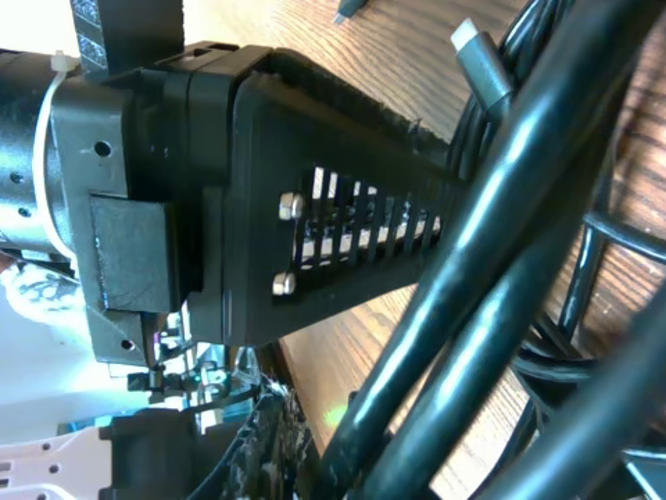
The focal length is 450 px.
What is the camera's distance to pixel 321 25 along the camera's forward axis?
0.895ft

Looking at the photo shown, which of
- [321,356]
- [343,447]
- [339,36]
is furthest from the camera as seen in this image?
[321,356]

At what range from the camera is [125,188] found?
8.1 centimetres

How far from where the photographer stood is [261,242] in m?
0.101

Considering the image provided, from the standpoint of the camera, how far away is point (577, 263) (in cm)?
11.7

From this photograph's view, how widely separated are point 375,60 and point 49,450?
1.109ft

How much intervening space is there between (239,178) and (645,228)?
9.3 cm

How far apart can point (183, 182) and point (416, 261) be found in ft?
0.214

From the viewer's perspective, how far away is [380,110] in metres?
0.139

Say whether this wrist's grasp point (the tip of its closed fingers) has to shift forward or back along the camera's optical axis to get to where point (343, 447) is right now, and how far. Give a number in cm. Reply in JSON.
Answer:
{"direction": "back", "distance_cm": 2.2}

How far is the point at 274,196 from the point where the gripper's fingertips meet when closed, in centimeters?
4.7

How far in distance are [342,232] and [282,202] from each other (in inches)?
0.89

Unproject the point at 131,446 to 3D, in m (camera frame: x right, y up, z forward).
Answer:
(-0.155, -0.151, 0.341)

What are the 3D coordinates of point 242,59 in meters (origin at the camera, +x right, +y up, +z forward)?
(-0.023, 0.047, 0.111)

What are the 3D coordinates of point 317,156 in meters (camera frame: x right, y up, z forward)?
(-0.003, 0.020, 0.097)

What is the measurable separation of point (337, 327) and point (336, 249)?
0.185 metres

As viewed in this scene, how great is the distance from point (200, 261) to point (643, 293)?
0.104 metres

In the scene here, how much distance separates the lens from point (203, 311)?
0.110 m

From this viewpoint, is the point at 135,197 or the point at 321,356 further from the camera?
the point at 321,356

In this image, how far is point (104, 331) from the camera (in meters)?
0.098

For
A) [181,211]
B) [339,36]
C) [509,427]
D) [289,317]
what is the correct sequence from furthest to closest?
[339,36] > [509,427] > [289,317] > [181,211]

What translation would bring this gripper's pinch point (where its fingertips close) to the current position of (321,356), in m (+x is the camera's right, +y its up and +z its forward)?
(-0.007, -0.043, 0.234)

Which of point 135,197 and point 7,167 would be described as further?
point 7,167

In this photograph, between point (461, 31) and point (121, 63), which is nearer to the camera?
point (121, 63)

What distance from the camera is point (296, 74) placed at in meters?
0.133

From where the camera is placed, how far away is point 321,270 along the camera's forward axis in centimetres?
11.6

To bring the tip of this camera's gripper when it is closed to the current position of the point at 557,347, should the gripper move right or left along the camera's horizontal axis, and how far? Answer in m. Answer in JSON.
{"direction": "right", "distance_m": 0.060}
